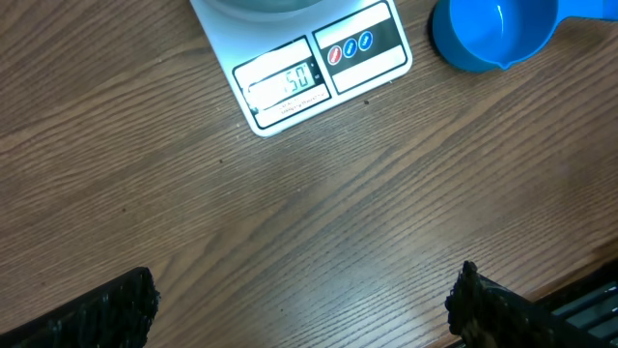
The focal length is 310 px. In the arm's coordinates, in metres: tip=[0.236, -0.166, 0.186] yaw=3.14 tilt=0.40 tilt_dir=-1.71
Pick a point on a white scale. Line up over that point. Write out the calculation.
White scale: at (303, 58)
Where the gripper would land: (297, 198)
Gap right in the picture ≈ 0.005 m
Gap up in the picture ≈ 0.121 m
Picture right, in the arm's axes = (cos(yaw), sin(yaw)) = (cos(3.14), sin(3.14)) = (-1.000, 0.002)
Picture up, in the arm's axes = (-sin(yaw), cos(yaw)) = (-0.002, -1.000)
Move = gap right × picture right + gap up × picture up = 0.005 × (-1.000, 0.002) + 0.121 × (-0.002, -1.000) = (-0.005, -0.121) m
Target = tip + move = (0.236, -0.166) + (-0.005, -0.121) = (0.231, -0.287) m
Length of the move = √((-0.005)² + (-0.121)²) = 0.121 m
Already lined up (within 0.02 m)? 0.121 ≥ 0.02, so no
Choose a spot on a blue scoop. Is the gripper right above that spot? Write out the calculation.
Blue scoop: at (492, 33)
Where the gripper would land: (297, 198)
Gap right in the picture ≈ 0.177 m
Gap up in the picture ≈ 0.152 m
Picture right, in the arm's axes = (cos(yaw), sin(yaw)) = (cos(3.14), sin(3.14)) = (-1.000, 0.002)
Picture up, in the arm's axes = (-sin(yaw), cos(yaw)) = (-0.002, -1.000)
Move = gap right × picture right + gap up × picture up = 0.177 × (-1.000, 0.002) + 0.152 × (-0.002, -1.000) = (-0.177, -0.152) m
Target = tip + move = (0.236, -0.166) + (-0.177, -0.152) = (0.059, -0.318) m
Length of the move = √((-0.177)² + (-0.152)²) = 0.233 m
Lined up (within 0.02 m)? 0.233 ≥ 0.02, so no
